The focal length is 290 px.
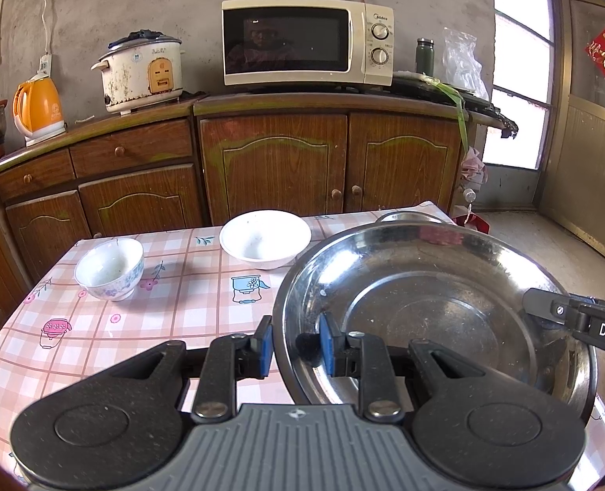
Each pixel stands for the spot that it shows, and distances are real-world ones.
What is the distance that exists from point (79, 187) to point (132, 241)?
1.434 ft

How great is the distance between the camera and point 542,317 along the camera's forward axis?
0.150m

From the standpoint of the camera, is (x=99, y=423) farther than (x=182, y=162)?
No

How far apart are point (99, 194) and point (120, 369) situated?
0.822 m

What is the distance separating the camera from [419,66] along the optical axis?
2.776 feet

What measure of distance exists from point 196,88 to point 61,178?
62.5cm

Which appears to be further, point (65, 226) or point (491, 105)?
point (491, 105)

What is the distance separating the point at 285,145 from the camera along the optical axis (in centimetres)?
70.9

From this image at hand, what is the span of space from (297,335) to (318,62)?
0.746 meters

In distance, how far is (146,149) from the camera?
2.131 ft

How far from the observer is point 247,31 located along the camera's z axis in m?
0.596

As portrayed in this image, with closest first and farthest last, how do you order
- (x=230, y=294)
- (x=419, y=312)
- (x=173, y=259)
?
(x=419, y=312), (x=230, y=294), (x=173, y=259)

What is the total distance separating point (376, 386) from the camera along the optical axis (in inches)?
2.71

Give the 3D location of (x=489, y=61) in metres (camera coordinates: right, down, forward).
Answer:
(0.958, -0.957, 1.052)

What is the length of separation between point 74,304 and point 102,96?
987 mm

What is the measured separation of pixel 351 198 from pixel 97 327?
69.4cm

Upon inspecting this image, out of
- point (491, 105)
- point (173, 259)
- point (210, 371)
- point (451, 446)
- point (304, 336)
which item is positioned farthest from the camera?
point (491, 105)

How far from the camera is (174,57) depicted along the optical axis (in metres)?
0.714

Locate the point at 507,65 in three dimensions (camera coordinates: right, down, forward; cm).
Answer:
(129.4, -115.1, 124.2)

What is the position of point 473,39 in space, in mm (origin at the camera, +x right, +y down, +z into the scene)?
(739, -902, 870)

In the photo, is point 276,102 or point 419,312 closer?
point 419,312

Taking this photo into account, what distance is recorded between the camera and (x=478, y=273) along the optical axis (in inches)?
7.91

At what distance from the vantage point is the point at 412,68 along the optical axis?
3.475ft
